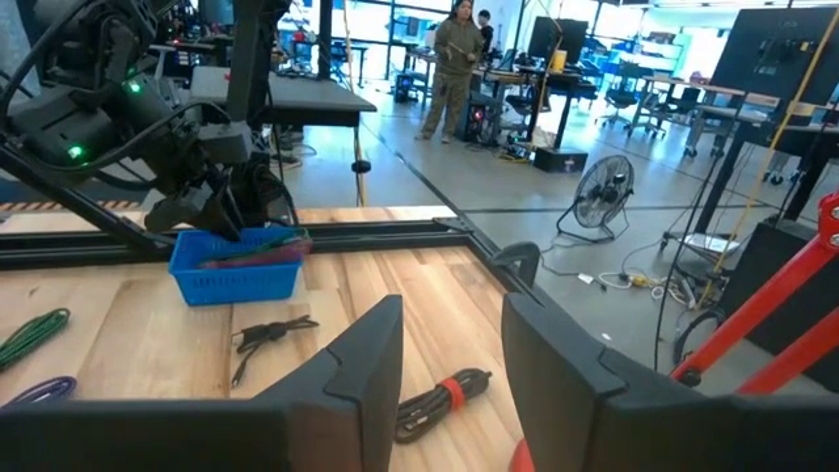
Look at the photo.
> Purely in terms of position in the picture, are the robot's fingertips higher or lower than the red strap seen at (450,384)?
Higher
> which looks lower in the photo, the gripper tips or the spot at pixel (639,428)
The spot at pixel (639,428)
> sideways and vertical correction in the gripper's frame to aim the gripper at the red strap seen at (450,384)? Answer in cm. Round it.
Right: 2 cm; down: 23 cm
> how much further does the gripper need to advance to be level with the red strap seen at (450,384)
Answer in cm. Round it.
Around 25 cm
